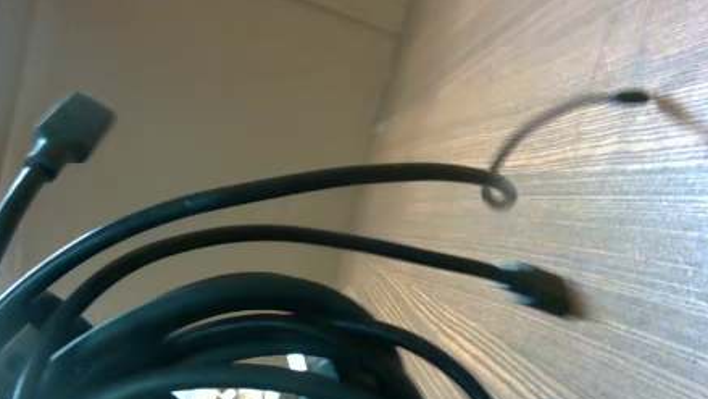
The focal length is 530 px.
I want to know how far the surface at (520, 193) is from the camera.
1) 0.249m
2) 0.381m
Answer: 2
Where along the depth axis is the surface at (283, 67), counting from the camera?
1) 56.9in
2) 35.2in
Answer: 2
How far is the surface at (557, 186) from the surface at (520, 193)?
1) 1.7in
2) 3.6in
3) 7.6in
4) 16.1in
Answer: 1
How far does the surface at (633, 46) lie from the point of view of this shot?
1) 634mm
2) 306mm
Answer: 2
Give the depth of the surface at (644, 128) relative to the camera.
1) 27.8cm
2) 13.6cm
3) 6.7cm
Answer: 1
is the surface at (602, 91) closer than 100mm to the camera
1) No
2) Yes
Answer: 1
